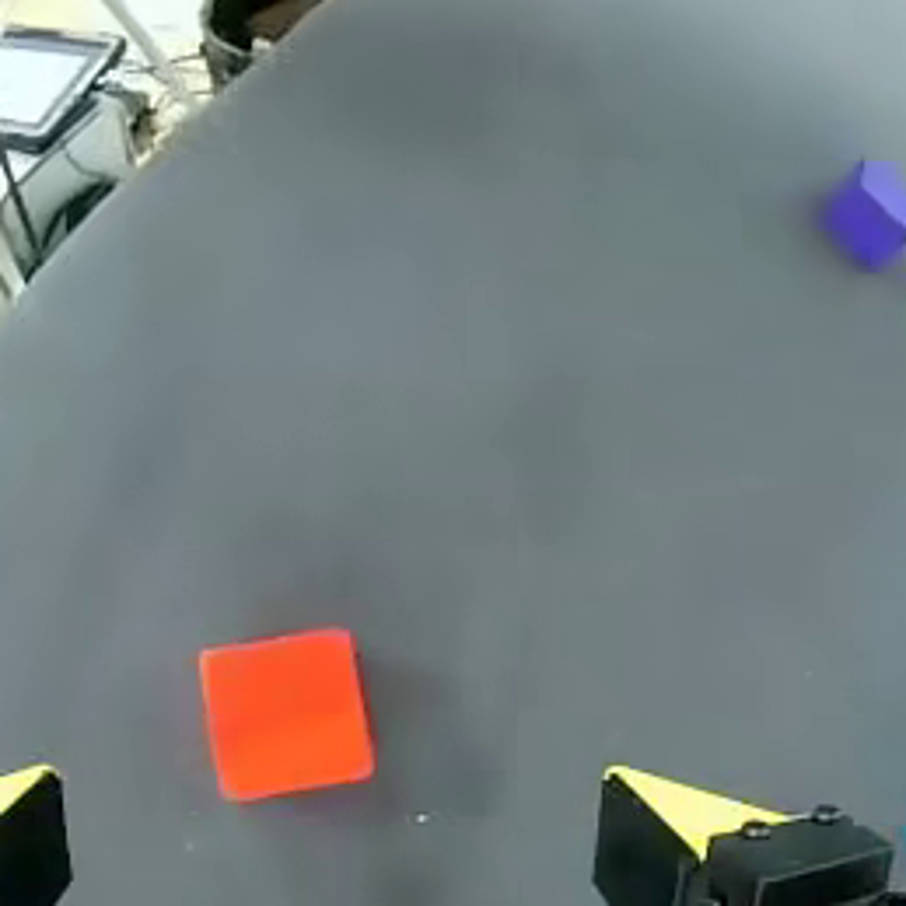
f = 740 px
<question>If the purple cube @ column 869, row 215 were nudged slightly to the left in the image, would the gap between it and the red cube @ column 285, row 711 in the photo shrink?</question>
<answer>Yes.</answer>
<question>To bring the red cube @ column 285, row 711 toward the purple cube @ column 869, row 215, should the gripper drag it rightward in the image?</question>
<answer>Yes.</answer>
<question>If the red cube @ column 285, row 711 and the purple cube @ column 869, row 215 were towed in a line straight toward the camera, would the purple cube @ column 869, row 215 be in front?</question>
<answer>No.</answer>
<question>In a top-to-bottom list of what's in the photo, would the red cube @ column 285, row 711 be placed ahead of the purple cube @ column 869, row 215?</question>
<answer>No.</answer>
